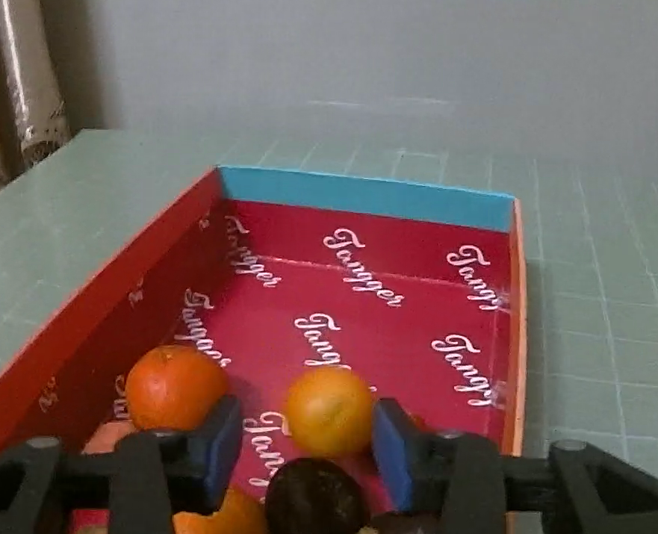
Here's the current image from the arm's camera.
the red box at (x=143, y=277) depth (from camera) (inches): 9.7
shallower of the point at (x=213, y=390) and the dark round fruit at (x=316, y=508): dark round fruit at (x=316, y=508)
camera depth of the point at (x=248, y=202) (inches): 12.1
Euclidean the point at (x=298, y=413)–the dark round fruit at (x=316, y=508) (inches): 1.7
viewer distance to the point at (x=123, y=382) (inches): 9.2
